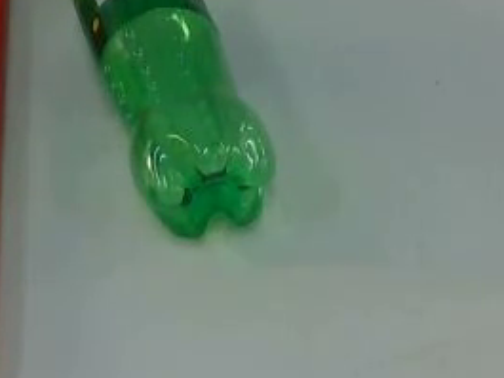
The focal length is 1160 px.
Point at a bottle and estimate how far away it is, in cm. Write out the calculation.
Position in the image: (200, 145)
Endpoints: (105, 82), (215, 30)
Span in the image = √((215 - 105)² + (82 - 30)²) = 122 px
Real span ≈ 5.6 cm
Depth = focal length × real span / span in the image = 1160 × 5.6 / 122 = 53.2 cm
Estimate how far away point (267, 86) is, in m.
0.58
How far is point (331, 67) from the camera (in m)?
0.59
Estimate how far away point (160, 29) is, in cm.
52.4
